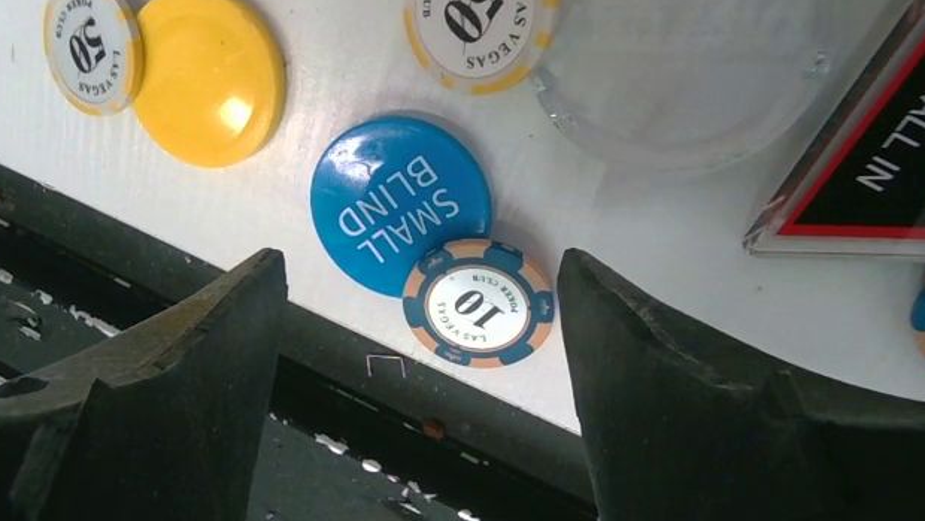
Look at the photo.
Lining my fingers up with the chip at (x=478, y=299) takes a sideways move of 1.4 cm to the right.
